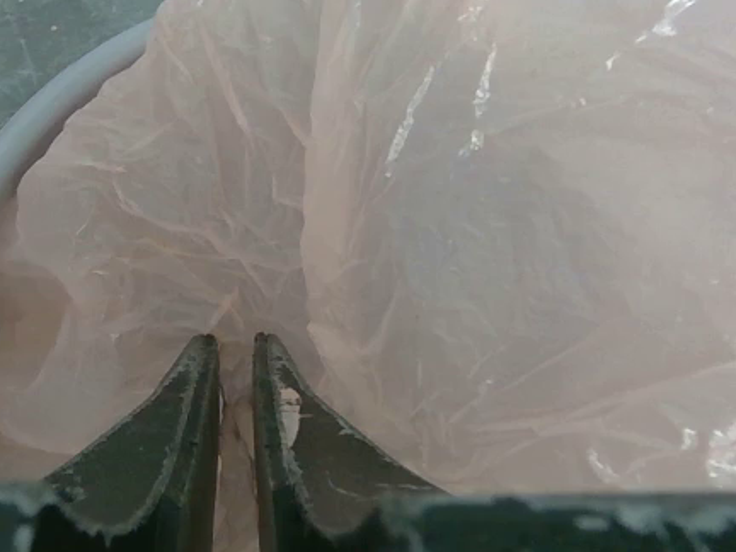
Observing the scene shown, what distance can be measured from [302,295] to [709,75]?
13.0cm

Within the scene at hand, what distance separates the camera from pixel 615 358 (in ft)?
0.627

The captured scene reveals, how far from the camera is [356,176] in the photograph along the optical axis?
0.595 feet

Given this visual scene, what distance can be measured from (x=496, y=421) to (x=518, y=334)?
0.022 meters

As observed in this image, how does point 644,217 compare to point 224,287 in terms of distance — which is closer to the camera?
point 224,287

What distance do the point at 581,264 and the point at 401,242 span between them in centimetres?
4.7

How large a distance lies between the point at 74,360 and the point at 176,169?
0.162 ft

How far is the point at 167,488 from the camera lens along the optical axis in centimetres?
7.5

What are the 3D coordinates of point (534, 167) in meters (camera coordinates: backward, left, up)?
(-0.197, -0.041, 0.028)

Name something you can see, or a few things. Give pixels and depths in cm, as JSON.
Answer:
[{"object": "bag", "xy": [532, 157], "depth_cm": 19.7}]

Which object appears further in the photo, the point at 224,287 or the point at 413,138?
the point at 413,138

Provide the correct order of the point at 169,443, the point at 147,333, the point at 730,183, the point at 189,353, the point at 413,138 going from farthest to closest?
the point at 730,183, the point at 413,138, the point at 147,333, the point at 189,353, the point at 169,443

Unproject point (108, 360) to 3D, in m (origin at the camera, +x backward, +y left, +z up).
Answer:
(-0.154, 0.056, -0.018)

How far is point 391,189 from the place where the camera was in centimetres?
18.4

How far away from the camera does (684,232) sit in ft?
0.670

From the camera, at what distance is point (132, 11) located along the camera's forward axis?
470 mm

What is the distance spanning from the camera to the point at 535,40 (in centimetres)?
20.4

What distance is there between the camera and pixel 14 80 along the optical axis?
1.375 ft
